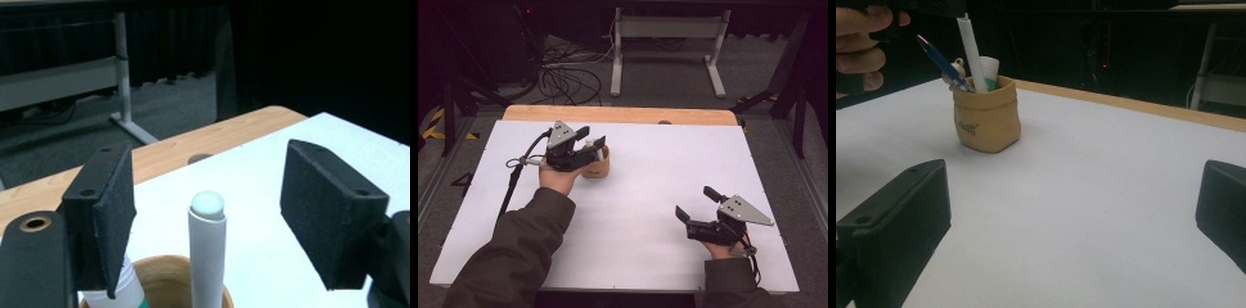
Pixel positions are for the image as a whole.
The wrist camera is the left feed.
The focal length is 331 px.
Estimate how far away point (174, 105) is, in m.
2.152
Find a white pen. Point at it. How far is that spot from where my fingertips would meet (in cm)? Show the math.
Where the fingertips would meet: at (199, 168), depth ~ 10.8 cm
White pen: at (208, 266), depth ~ 11.4 cm
Forward = object depth - fingertip depth = 11.4 - 10.8 = 0.6 cm
Right of the fingertips ~ 0.3 cm
Down from the fingertips ~ 3.4 cm
Distance = sqrt(forward**2 + right**2 + down**2) = sqrt(0.6**2 + 0.3**2 + 3.4**2) = 3.5 cm
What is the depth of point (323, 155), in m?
0.100
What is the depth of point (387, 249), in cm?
7.3
